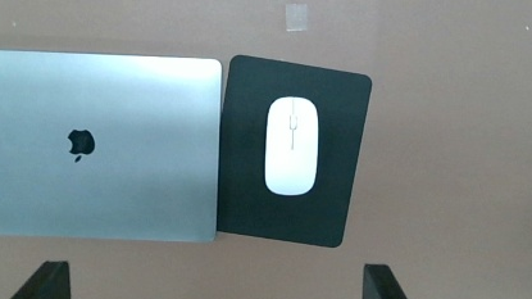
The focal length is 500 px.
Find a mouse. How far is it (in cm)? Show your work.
Position in the image: (291, 146)
Edge pixels: (290, 195), (293, 97)
Apparent size = sqrt((293 - 290)^2 + (195 - 97)^2) = 98 px
Real size: about 11.1 cm
Depth = focal length * real size / apparent size = 500 * 11.1 / 98 = 56.6 cm
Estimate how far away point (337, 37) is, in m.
0.56
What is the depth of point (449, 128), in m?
0.57
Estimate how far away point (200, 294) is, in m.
0.59
